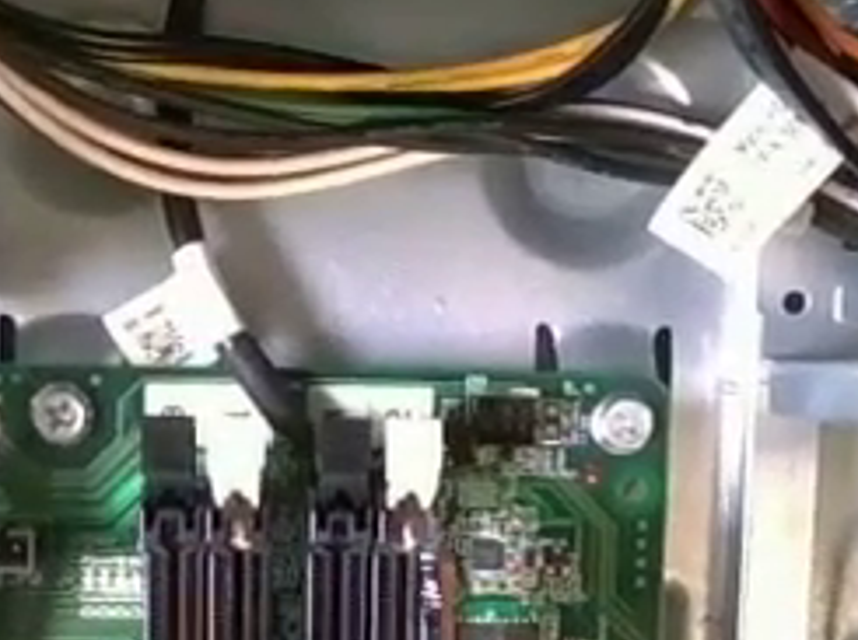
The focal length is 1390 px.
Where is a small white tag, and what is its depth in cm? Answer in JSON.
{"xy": [176, 323], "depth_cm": 18.0}
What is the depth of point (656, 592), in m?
0.18
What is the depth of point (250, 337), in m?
0.18
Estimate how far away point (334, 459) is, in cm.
16.5
